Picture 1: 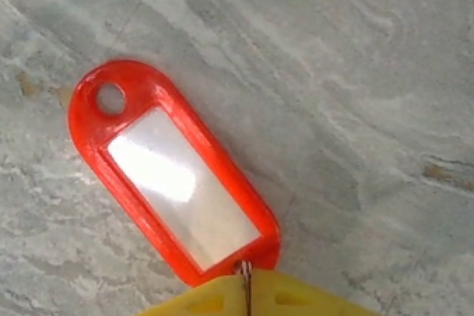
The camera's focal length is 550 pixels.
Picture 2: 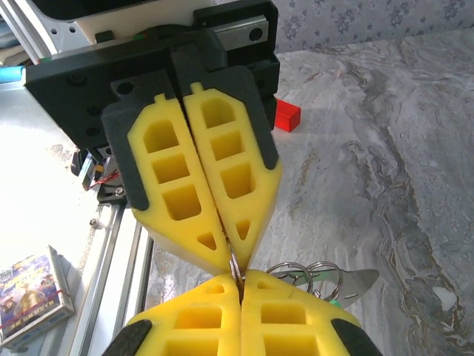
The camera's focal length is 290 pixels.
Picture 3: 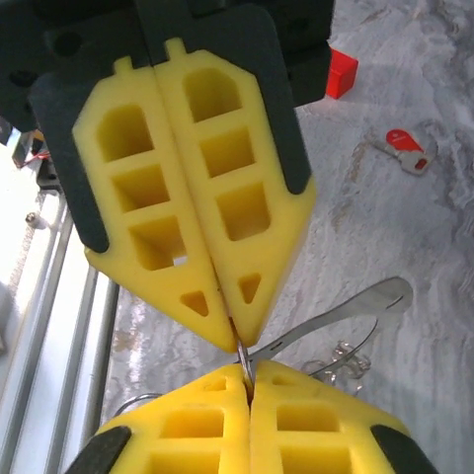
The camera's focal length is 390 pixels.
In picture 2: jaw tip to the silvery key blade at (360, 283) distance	0.228 meters
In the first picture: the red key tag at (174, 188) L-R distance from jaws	0.014 meters to the left
